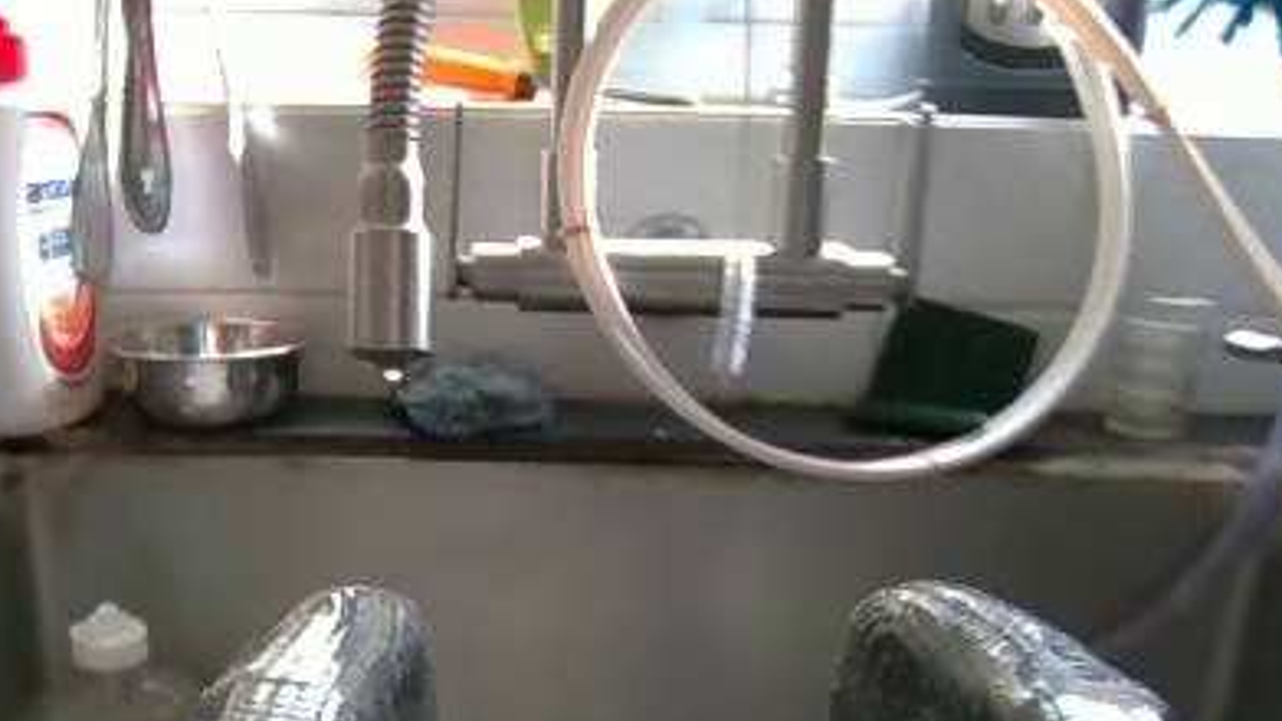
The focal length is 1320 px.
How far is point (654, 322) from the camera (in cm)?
54.5
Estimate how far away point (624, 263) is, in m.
0.535
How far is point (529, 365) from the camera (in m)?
0.569
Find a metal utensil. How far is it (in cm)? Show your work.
Location: (201, 368)
Opposite edges: (119, 373), (296, 373)
Size in pixels = 296 - 119 = 177 px
Real size ≈ 7.4 cm
Depth = focal length * real size / size in pixels = 1320 * 7.4 / 177 = 55.2 cm
